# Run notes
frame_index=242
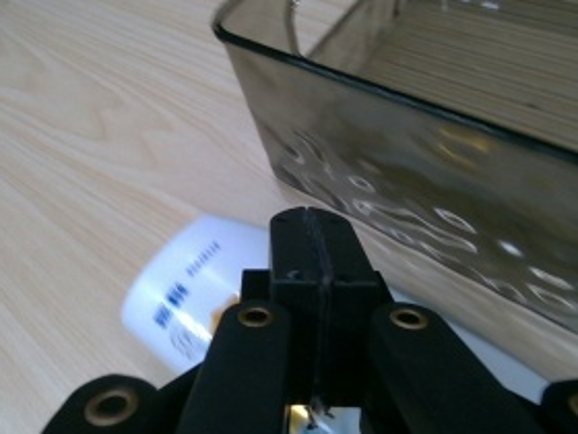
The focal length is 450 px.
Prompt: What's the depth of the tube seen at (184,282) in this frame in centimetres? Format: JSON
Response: {"answer_cm": 13.8}

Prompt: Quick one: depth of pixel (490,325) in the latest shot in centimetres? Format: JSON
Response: {"answer_cm": 15.0}

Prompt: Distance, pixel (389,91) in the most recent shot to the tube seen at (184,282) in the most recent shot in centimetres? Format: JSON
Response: {"answer_cm": 8.1}

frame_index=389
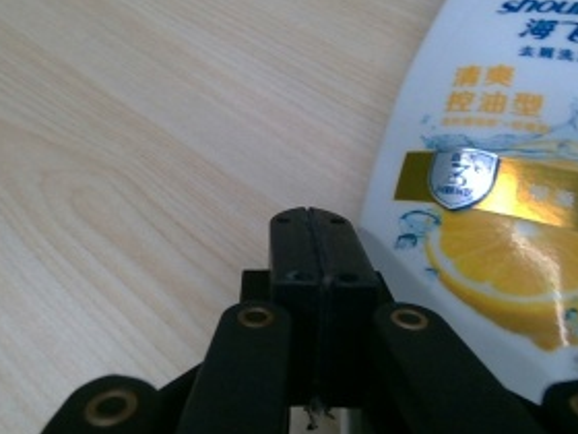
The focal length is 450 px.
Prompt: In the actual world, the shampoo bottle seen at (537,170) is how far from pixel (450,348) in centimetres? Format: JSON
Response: {"answer_cm": 5.9}

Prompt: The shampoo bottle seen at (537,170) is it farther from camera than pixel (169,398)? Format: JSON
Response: {"answer": true}

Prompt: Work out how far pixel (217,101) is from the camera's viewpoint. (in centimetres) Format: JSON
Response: {"answer_cm": 15.1}

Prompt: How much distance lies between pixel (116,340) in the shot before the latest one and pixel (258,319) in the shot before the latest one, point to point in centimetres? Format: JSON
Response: {"answer_cm": 12.0}

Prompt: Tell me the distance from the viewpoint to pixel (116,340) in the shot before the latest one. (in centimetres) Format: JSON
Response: {"answer_cm": 17.0}

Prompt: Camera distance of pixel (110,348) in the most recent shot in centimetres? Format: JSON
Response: {"answer_cm": 12.7}

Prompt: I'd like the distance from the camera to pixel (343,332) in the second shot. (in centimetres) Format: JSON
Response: {"answer_cm": 7.6}

